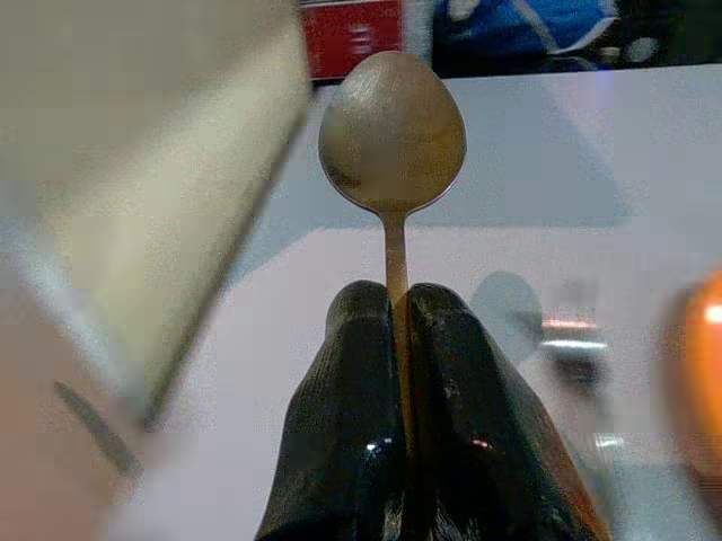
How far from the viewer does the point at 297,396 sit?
70 millimetres

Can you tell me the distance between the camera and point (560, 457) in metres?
0.060

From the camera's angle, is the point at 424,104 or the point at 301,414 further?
the point at 424,104

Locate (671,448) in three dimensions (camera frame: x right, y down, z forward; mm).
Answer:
(128, 75, 189)

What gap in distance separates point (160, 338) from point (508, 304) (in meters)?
0.223

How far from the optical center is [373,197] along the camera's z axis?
4.82 inches

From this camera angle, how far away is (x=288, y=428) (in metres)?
0.065

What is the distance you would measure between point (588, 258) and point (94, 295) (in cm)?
29.1

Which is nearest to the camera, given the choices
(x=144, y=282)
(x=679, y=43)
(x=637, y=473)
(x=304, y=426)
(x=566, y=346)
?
(x=304, y=426)

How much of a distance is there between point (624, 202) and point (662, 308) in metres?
0.121

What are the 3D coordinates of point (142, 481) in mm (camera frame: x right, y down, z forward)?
(-96, 94, 200)

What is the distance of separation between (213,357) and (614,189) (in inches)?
12.48

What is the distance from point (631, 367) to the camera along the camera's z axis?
0.720 feet

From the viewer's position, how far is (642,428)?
19.6 cm

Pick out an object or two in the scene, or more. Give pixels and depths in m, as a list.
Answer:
- spoon (393, 148): 0.122 m

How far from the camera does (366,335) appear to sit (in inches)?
2.91

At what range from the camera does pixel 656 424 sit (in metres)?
0.197

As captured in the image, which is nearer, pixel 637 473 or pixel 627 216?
pixel 637 473
